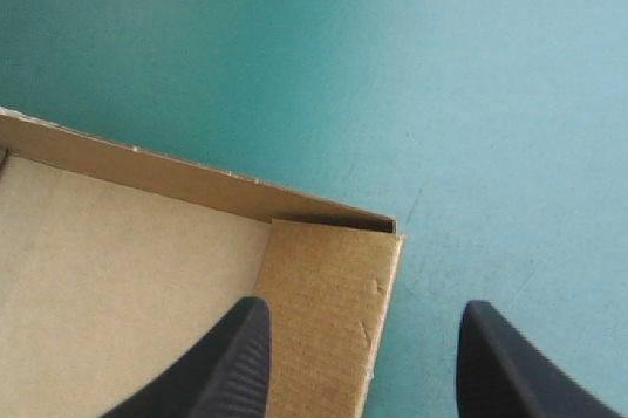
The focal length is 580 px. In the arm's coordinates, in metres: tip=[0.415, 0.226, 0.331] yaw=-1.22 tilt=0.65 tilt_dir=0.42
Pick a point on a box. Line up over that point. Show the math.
Box: pixel (120, 247)
Spot straight below the gripper: (374, 349)
Gap right in the picture ≈ -0.161 m
Gap up in the picture ≈ 0.060 m
Picture right, in the arm's axes = (cos(yaw), sin(yaw)) = (cos(-1.22), sin(-1.22)) = (0.344, -0.939)
Picture up, in the arm's axes = (-sin(yaw), cos(yaw)) = (0.939, 0.344)
Move = gap right × picture right + gap up × picture up = -0.161 × (0.344, -0.939) + 0.060 × (0.939, 0.344) = (0.001, 0.172) m
Goal = tip + move = (0.415, 0.226) + (0.001, 0.172) = (0.416, 0.398) m
Length of the move = √(0.001² + 0.172²) = 0.172 m
Lined up to begin with (within 0.02 m)? 0.172 ≥ 0.02, so no
